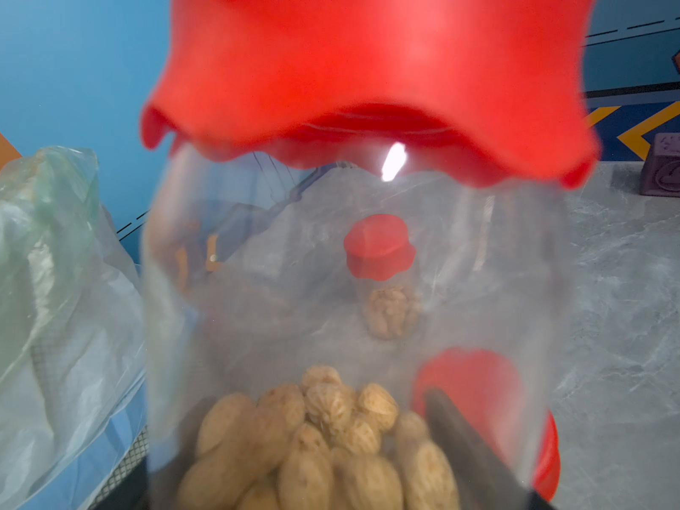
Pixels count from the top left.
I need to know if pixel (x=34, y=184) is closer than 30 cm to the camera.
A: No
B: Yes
B
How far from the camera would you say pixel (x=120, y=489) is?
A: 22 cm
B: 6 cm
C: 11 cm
B
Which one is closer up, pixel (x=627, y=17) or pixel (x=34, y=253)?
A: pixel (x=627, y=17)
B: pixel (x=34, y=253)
B
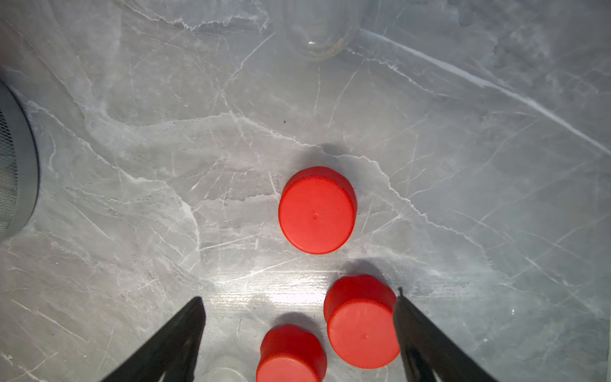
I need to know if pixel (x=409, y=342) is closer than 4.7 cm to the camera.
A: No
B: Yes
A
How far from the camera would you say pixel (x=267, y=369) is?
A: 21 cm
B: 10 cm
A
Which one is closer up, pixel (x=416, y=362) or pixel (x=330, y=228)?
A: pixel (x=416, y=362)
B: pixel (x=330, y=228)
A
